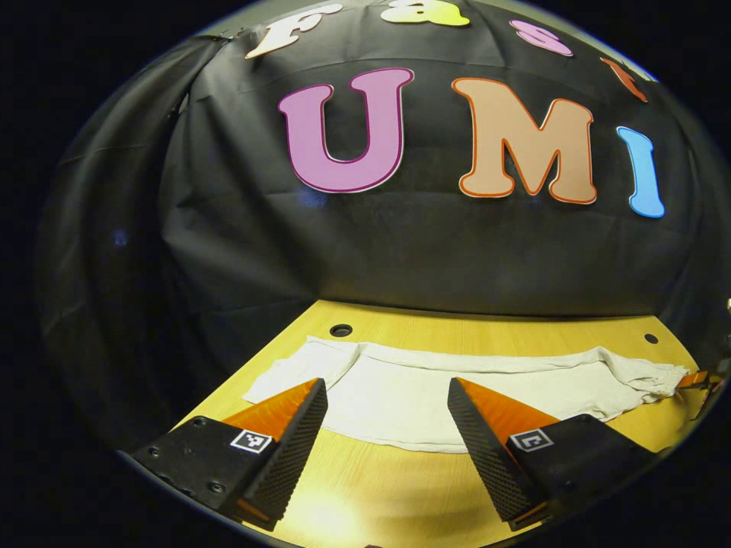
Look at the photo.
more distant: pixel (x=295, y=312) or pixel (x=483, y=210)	pixel (x=295, y=312)
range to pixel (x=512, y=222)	0.404 m
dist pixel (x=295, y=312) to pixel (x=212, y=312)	0.268 m
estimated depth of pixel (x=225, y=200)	0.540 m
